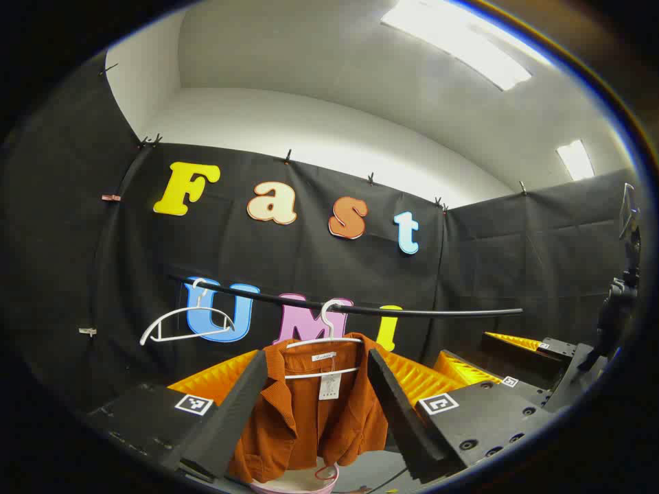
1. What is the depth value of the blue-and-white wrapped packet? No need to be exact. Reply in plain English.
No blue-and-white wrapped packet in view, so I can't say.
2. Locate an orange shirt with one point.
<317, 412>
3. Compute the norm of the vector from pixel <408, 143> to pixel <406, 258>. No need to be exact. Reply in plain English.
Roughly 60 inches in a straight line.
